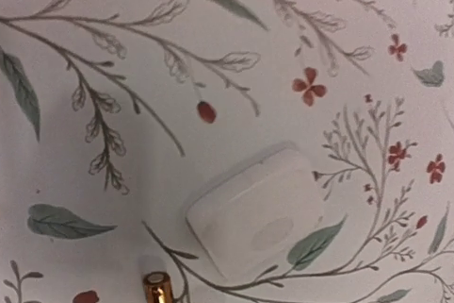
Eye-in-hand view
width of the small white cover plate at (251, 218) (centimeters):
5.0
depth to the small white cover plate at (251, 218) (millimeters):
119
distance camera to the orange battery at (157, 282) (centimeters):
11.2
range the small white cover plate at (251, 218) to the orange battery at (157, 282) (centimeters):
4.2
